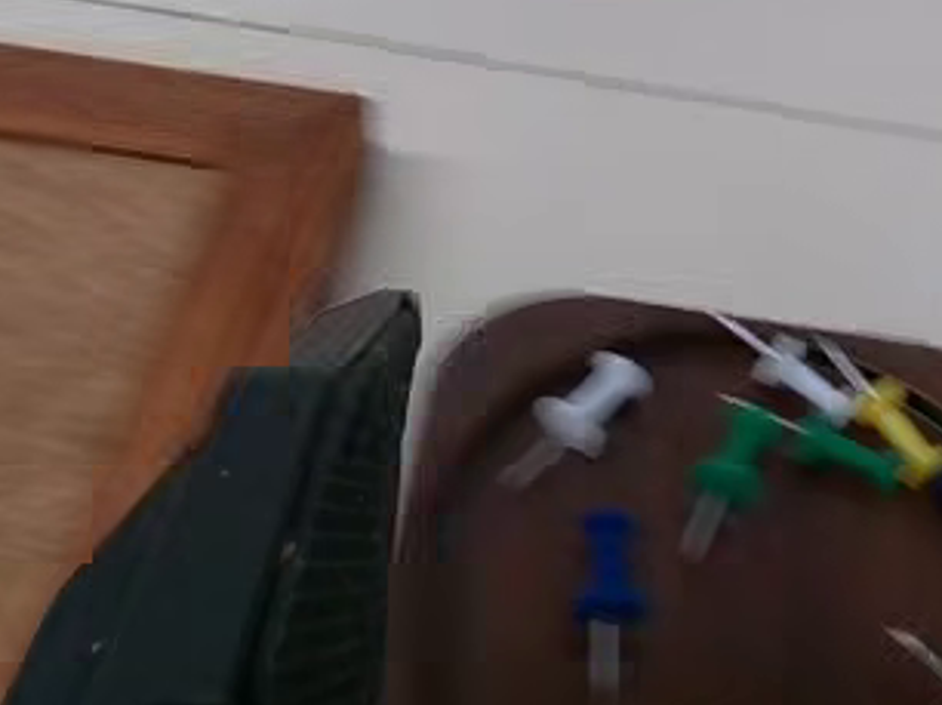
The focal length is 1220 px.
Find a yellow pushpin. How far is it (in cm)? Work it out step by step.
Location: (881, 401)
Opposite edges: (842, 351), (932, 476)
Size in the image = sqrt((932 - 842)^2 + (476 - 351)^2) = 154 px
Real size: about 2.2 cm
Distance = focal length * real size / size in the image = 1220 * 2.2 / 154 = 17.4 cm
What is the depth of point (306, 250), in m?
0.174
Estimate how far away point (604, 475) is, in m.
0.164
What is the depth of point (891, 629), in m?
0.153
